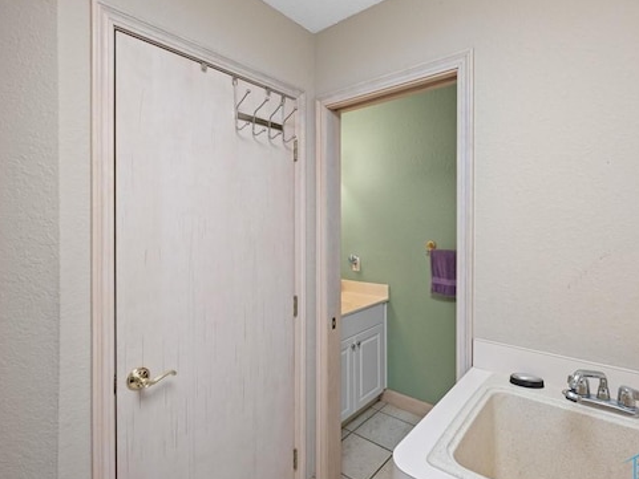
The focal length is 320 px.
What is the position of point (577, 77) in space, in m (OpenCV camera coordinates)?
(0.81, -0.51, 0.92)

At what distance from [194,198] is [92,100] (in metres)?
0.40

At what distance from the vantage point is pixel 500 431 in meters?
1.00

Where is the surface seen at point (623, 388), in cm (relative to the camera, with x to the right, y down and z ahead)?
(85, 41, 84)

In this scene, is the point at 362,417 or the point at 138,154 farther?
the point at 362,417

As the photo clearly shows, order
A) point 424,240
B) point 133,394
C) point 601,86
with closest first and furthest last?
point 601,86 < point 133,394 < point 424,240

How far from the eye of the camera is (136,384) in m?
1.09

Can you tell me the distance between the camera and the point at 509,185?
1.06 meters

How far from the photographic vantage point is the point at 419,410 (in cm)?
242

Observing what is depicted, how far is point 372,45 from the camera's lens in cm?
141

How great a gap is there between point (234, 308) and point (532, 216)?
1.16 m

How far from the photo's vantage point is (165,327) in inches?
45.6

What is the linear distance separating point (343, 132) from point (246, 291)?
74.2 inches

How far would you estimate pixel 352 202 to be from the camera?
277 centimetres

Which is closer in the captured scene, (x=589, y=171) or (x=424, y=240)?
(x=589, y=171)

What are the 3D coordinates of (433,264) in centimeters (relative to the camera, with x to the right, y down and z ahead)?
(82, 17, 221)

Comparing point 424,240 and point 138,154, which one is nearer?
point 138,154

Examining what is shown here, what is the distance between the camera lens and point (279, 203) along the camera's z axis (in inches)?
59.1

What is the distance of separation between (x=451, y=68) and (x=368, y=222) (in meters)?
1.57

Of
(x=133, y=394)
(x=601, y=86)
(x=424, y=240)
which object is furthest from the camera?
(x=424, y=240)

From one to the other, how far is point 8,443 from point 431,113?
253 centimetres

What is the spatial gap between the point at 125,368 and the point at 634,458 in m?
1.46

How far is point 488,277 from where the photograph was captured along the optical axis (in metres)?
1.13
